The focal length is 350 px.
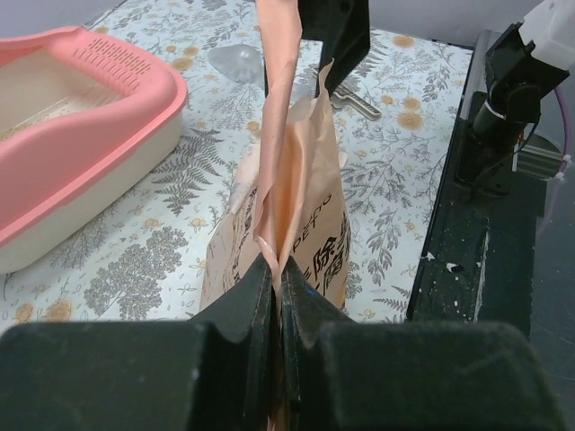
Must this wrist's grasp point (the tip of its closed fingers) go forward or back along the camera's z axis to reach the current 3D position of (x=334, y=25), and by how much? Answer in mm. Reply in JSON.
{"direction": "forward", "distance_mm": 125}

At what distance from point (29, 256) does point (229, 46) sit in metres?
0.486

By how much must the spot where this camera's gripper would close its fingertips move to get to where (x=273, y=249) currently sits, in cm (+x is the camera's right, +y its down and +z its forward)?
(-0.1, -0.8, -3.2)

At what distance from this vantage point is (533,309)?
380mm

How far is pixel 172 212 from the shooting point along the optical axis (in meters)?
0.455

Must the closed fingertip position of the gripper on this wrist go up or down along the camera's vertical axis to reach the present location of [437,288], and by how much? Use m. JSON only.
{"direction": "down", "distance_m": 0.061}

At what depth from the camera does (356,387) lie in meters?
0.032

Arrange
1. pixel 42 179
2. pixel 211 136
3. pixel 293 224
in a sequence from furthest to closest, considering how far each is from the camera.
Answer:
pixel 211 136
pixel 42 179
pixel 293 224

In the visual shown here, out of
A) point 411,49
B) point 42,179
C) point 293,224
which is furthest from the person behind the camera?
point 411,49

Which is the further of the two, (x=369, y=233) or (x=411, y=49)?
(x=411, y=49)

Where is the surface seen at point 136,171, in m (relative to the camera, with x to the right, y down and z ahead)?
(-0.186, -0.061, 0.451)

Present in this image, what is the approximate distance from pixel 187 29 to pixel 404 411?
2.585 feet

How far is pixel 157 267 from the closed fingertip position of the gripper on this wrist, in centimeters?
30.2

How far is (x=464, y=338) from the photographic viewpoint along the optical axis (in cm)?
3.3

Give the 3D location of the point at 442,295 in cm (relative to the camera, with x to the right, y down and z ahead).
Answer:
(18.2, 8.6, 39.3)

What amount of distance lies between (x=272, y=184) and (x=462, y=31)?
0.746 metres

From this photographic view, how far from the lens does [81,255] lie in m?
0.423

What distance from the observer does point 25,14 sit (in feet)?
2.022

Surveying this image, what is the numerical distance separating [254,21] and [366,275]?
567 millimetres

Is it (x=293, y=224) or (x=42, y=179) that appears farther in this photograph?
(x=42, y=179)

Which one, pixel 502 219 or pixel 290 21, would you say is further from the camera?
pixel 502 219

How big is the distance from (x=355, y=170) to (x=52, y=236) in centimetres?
38.6

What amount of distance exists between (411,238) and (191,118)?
1.211 feet

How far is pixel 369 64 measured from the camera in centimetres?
61.9

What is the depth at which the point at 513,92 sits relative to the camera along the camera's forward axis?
40.3cm

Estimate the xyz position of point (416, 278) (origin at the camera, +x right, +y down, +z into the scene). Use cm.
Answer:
(15.7, 6.9, 40.5)

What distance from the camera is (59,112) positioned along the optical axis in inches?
21.10
